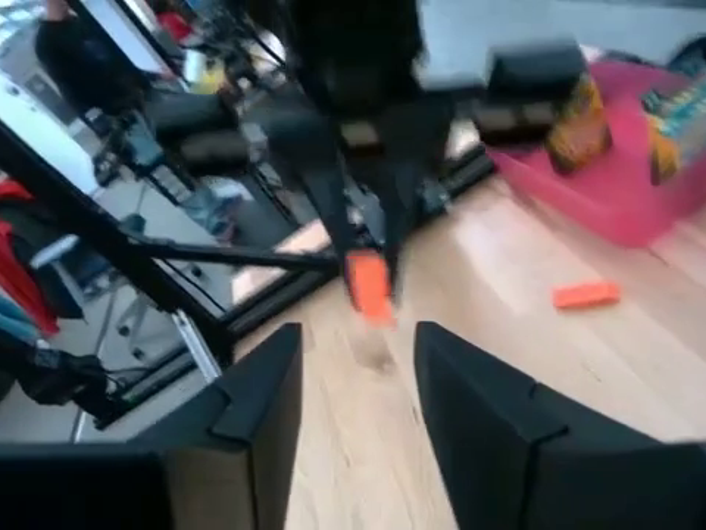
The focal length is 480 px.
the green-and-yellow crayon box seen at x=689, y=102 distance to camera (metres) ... 0.458
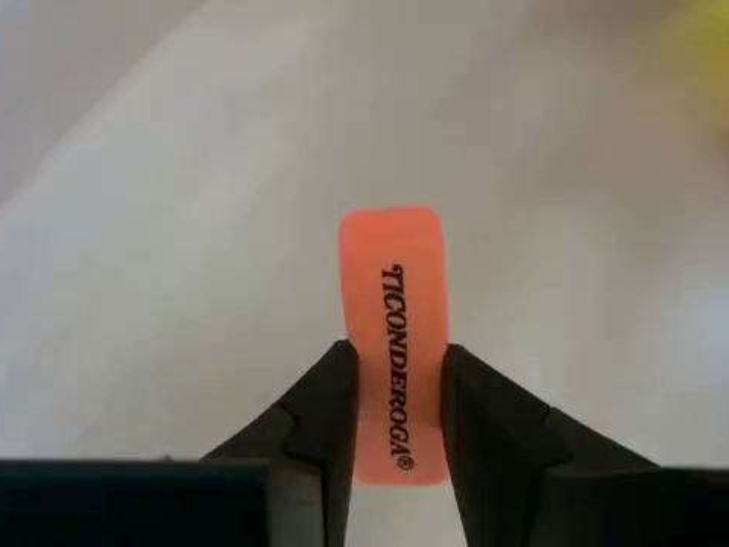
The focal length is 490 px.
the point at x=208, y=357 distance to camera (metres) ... 0.174
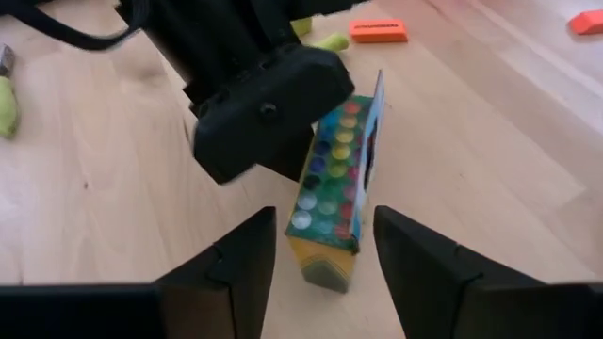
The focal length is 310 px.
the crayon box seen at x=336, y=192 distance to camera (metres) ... 0.121
